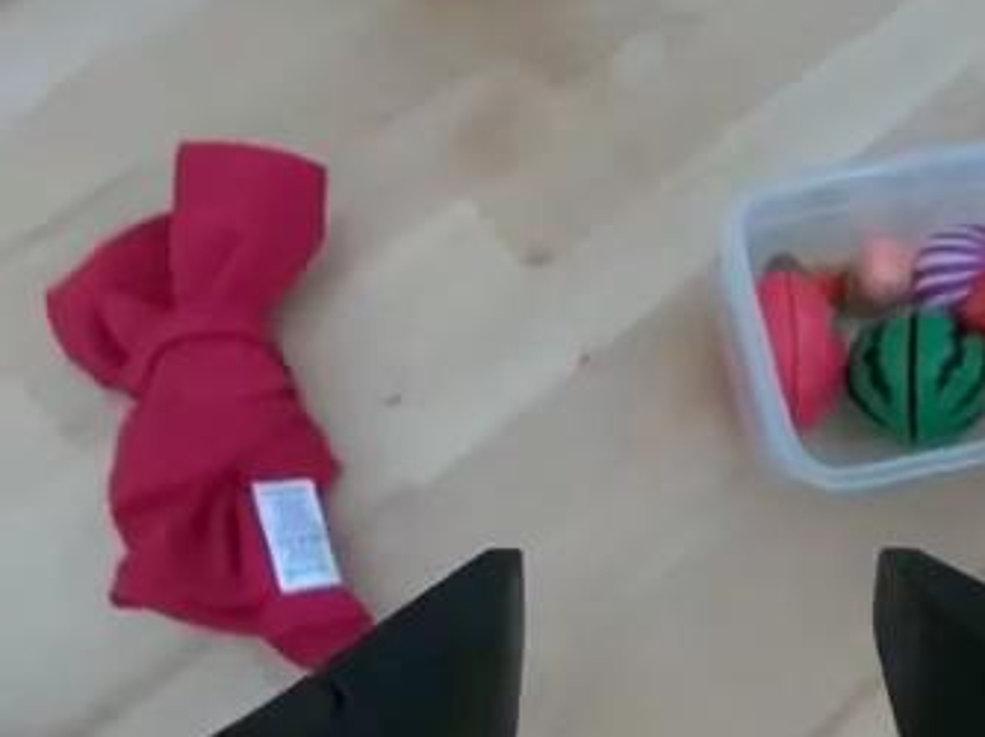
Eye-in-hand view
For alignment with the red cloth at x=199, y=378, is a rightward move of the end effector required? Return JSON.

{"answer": false}

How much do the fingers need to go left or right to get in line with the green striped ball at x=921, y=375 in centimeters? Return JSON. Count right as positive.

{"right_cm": 10.9}

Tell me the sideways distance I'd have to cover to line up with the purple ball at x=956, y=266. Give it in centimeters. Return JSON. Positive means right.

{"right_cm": 13.5}

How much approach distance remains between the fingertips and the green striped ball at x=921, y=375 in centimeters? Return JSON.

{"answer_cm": 27.0}

